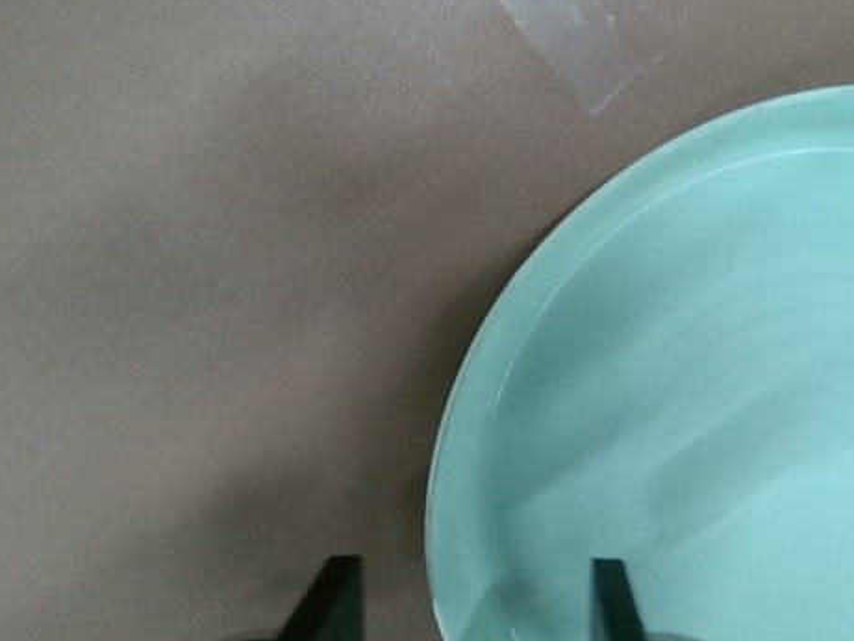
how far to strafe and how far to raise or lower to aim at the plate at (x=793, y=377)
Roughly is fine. Correction is 8 cm to the right and 5 cm up.
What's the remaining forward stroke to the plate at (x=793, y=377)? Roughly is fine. Around 1 cm forward.
